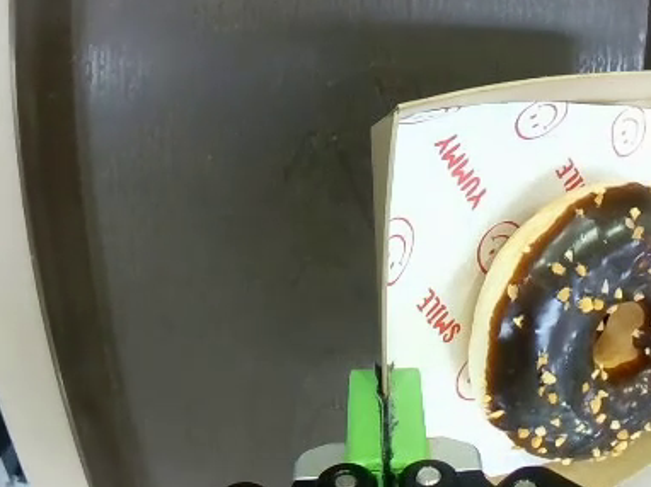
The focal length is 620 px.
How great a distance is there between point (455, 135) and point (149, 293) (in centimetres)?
19.8

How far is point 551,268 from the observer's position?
145 mm

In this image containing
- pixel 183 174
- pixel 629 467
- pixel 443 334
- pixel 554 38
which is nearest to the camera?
pixel 443 334

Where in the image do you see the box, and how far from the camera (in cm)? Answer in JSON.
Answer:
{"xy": [425, 138], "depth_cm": 13.9}

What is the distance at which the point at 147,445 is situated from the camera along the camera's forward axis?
329 mm

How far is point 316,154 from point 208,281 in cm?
8.0

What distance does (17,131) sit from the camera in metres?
0.242

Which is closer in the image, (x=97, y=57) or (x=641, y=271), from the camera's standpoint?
(x=641, y=271)

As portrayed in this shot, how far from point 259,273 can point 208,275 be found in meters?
0.025

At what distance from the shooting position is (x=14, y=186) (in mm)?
282

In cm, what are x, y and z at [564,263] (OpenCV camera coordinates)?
(5.9, 0.5, 14.5)

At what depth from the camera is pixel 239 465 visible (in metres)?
0.327

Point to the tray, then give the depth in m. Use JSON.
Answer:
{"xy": [193, 138], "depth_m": 0.264}

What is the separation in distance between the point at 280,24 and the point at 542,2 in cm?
10.9

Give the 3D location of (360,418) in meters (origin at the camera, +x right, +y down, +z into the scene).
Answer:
(0.007, 0.038, 0.130)

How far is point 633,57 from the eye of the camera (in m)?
0.233

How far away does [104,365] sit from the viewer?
308mm

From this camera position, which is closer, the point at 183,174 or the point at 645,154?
the point at 645,154

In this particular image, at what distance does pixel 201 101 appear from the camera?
257mm
